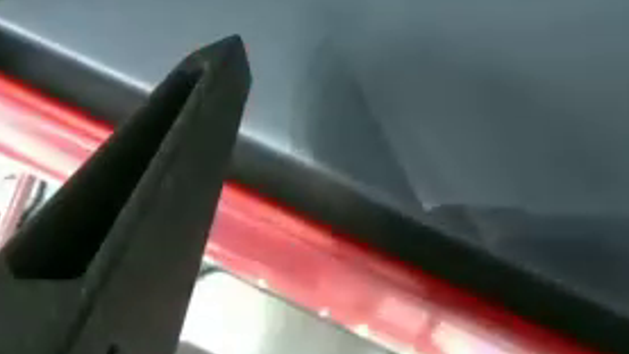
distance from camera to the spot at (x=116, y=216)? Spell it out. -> Four inches
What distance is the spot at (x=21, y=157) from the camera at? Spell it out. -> Seven inches
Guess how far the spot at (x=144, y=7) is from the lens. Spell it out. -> Seven inches
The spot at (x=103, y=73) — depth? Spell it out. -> Seven inches
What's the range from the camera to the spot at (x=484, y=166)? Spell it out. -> Six inches
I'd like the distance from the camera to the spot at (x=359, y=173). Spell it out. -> Six inches
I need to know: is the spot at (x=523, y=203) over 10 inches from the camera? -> No
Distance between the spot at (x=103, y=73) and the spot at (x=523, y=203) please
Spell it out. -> Four inches
